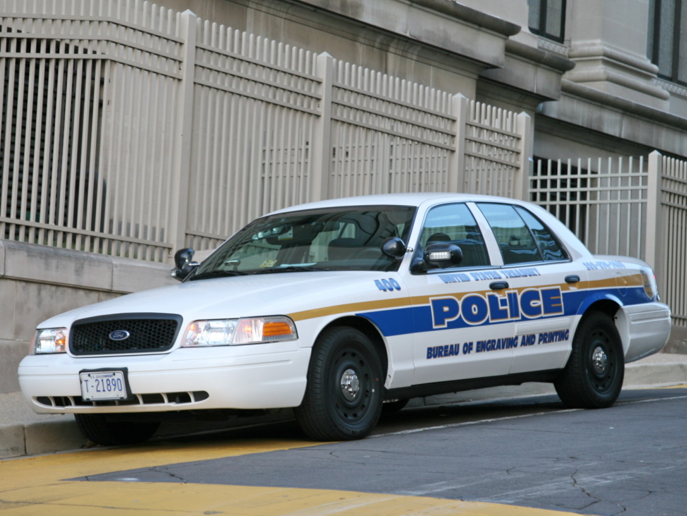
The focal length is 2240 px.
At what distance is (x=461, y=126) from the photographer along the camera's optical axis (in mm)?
26706

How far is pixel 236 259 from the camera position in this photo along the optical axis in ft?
53.4

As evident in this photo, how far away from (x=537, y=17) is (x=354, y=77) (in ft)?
65.2

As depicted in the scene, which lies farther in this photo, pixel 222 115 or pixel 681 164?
pixel 681 164

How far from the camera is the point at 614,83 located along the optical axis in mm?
45011

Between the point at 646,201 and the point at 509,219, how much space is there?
46.2 ft

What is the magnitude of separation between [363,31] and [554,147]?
423 inches

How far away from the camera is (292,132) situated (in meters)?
22.7

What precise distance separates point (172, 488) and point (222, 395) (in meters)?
1.94

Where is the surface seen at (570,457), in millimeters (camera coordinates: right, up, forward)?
(1271, -1115, 12589)

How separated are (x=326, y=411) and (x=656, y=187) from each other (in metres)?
17.9

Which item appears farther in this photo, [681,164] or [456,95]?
[681,164]

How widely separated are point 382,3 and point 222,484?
2158 cm

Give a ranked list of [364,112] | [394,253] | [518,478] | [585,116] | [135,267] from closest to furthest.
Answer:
[518,478]
[394,253]
[135,267]
[364,112]
[585,116]

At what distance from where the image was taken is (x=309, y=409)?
44.8 ft

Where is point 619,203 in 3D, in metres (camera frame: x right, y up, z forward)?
(3.82, 0.75, 31.10)

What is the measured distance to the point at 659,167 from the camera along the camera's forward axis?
31.0 m

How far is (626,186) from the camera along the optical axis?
31.1m

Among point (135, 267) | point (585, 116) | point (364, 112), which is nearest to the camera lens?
point (135, 267)

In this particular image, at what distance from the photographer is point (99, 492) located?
36.2ft

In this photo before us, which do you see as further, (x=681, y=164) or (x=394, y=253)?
(x=681, y=164)

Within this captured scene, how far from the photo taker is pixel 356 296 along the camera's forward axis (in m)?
14.2

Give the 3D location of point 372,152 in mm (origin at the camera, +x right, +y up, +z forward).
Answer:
(317, 1148, 24485)
